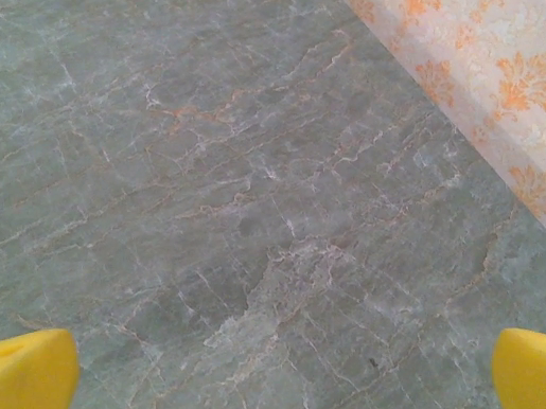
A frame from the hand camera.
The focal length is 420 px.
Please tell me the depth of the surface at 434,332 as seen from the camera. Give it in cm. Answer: 23 cm
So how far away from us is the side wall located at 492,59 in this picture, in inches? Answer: 14 in
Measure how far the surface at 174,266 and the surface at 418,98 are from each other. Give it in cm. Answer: 25 cm
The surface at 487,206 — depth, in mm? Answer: 292 mm
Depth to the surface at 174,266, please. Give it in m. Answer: 0.23 m
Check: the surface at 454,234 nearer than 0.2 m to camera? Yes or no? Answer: no
